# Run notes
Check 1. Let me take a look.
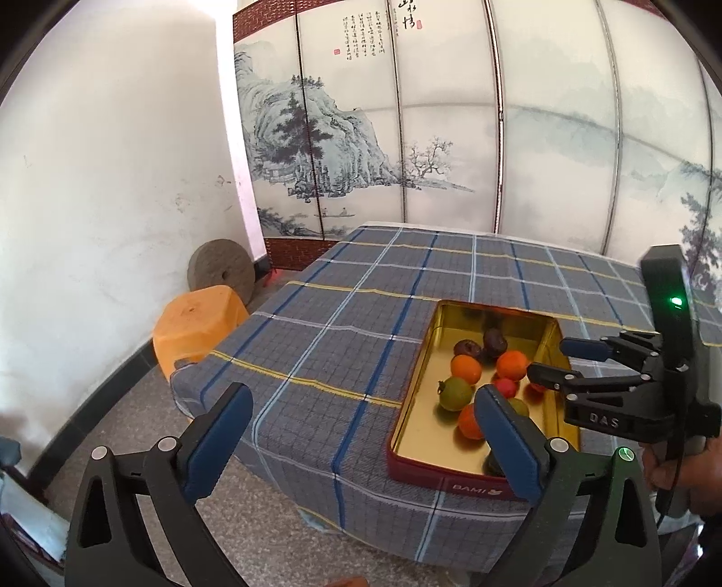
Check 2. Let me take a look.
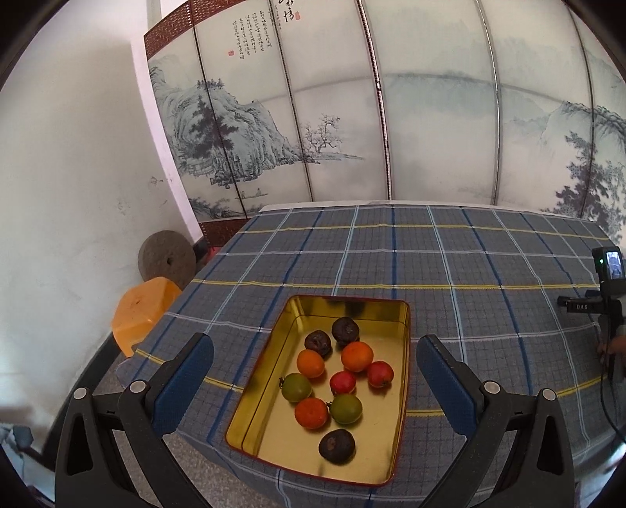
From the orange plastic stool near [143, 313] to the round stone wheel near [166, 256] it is 889mm.
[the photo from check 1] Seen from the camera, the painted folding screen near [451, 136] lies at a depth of 929mm.
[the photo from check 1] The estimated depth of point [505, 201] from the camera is 911mm.
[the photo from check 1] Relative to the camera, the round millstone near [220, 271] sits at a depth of 1495mm.
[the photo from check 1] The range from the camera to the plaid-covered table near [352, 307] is 455mm.
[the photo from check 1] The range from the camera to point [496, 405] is 91mm.
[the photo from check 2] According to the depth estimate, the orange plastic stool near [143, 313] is 709mm from the camera.
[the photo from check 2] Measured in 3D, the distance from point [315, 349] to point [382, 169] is 878mm.
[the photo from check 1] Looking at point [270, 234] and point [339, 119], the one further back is point [270, 234].
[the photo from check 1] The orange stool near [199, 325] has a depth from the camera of 720mm.
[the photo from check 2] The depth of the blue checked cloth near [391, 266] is 444mm.
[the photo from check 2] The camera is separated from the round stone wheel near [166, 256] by 1464mm.
